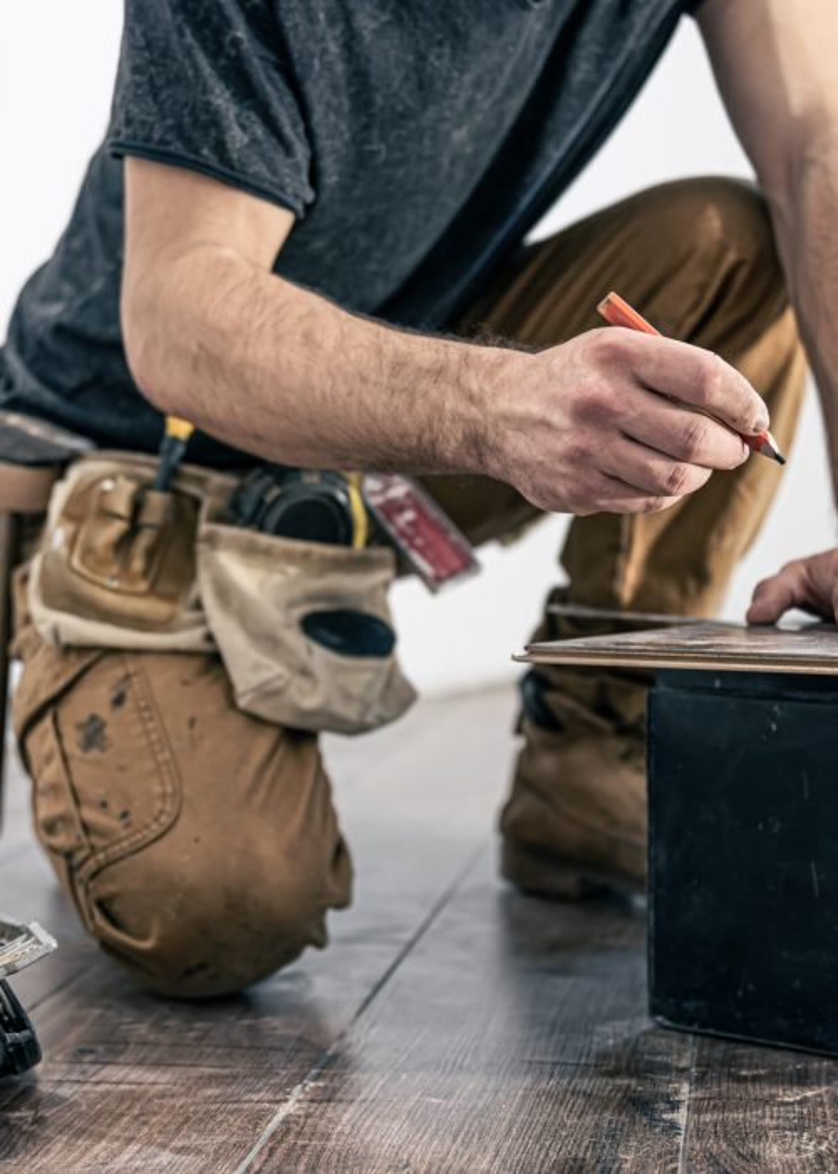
The vector from the yellow handle tool at (171, 450) to the round black object in pouch at (295, 505) has a length of 0.10 m.
The picture puts the yellow handle tool at a depth of 1.67 m.
From the lens, the spot at (506, 517) is about 1.92 m away.
Of the pencil at (641, 324) and the round black object in pouch at (295, 505), the shallower in depth is the pencil.
Comparing how far the spot at (738, 1008) and the spot at (641, 274) are from the camera, the nearer is the spot at (738, 1008).
